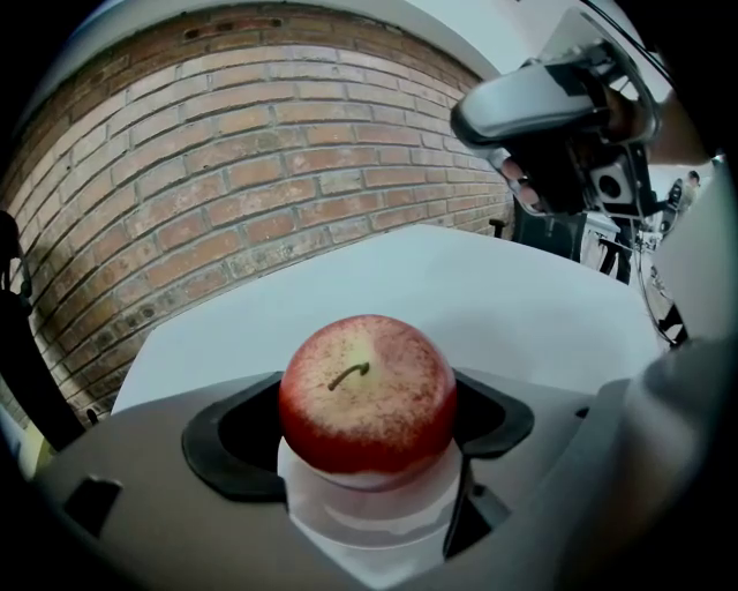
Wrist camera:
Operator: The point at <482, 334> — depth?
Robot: 0.154 meters.
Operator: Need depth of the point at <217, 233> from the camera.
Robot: 0.263 meters.
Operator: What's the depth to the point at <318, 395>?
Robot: 0.072 meters.
